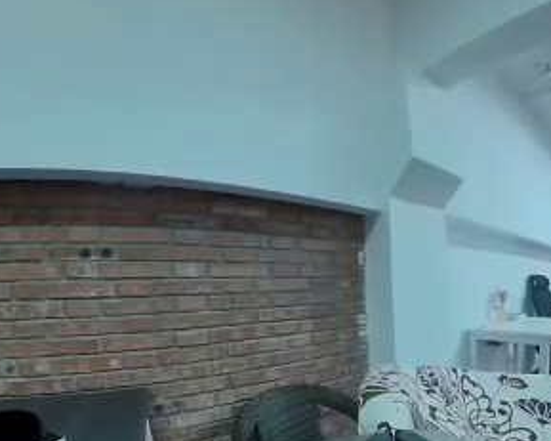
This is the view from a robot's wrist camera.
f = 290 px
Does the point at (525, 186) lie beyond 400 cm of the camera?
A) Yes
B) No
B)
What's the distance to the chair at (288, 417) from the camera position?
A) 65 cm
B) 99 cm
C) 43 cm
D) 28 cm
B)
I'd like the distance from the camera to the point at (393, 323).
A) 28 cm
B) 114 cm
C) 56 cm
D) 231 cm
B)
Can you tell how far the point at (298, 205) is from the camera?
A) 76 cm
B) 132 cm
B)
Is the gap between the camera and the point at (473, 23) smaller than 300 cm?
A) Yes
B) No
A)
